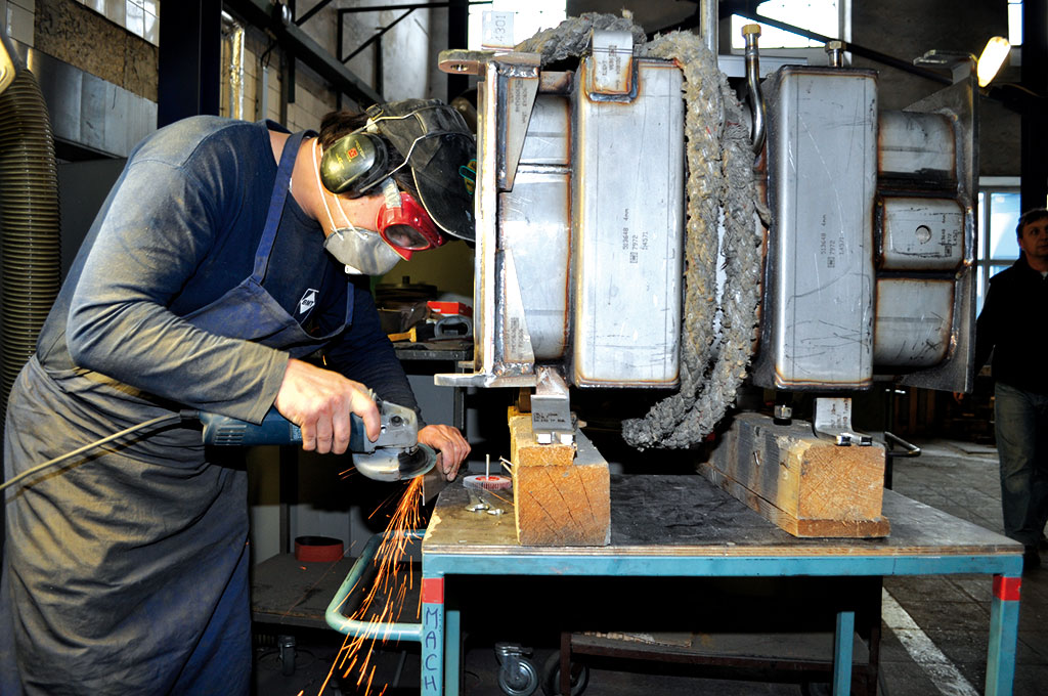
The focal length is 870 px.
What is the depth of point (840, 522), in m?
1.24
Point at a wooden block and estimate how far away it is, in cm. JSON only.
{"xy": [800, 478], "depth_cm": 123.6}
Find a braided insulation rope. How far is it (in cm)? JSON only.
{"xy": [704, 217], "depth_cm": 119.1}
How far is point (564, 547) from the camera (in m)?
1.20
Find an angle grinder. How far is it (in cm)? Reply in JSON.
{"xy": [366, 452], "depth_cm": 136.3}
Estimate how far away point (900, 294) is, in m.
1.31
